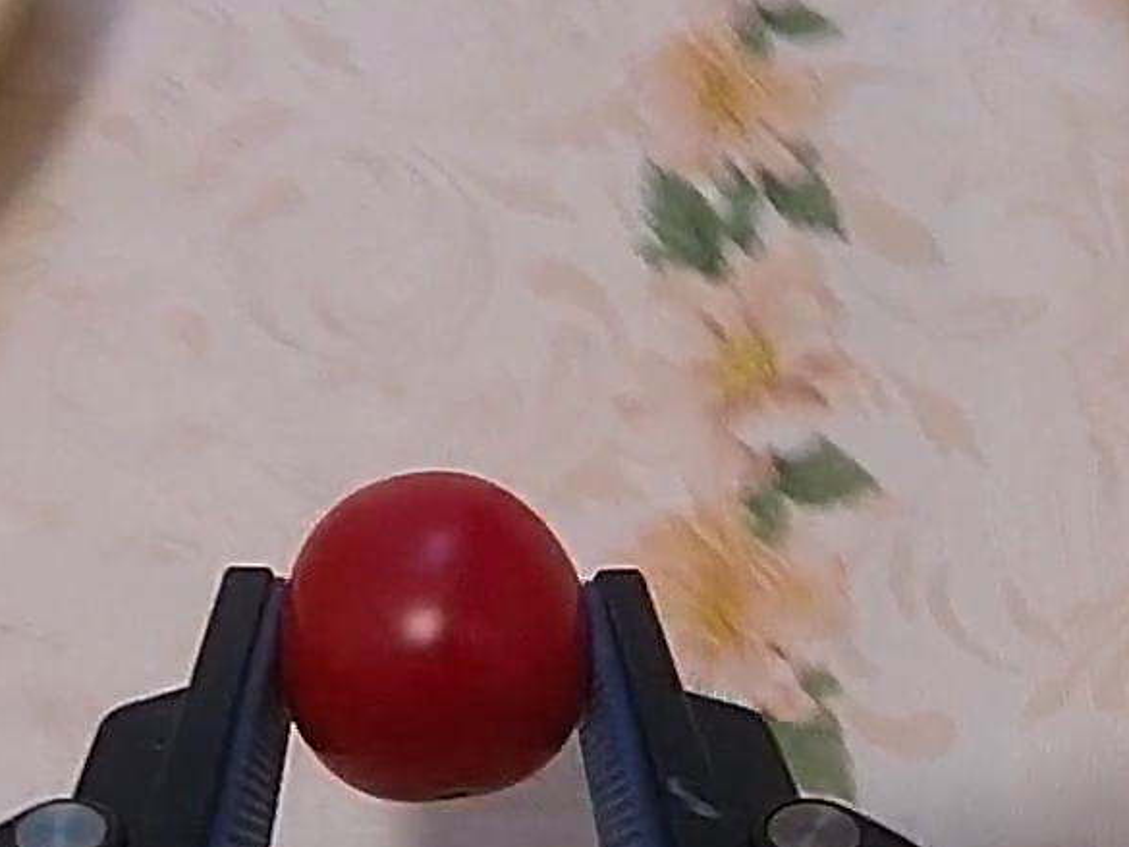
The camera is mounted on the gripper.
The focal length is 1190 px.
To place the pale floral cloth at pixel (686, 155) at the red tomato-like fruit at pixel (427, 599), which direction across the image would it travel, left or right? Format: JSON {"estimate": "left"}
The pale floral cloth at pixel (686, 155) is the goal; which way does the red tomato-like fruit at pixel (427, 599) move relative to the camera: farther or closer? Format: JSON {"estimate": "farther"}
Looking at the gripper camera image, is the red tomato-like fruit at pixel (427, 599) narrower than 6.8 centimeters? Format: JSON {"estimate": true}
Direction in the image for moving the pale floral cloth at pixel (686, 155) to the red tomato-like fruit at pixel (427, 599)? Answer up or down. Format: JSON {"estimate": "down"}
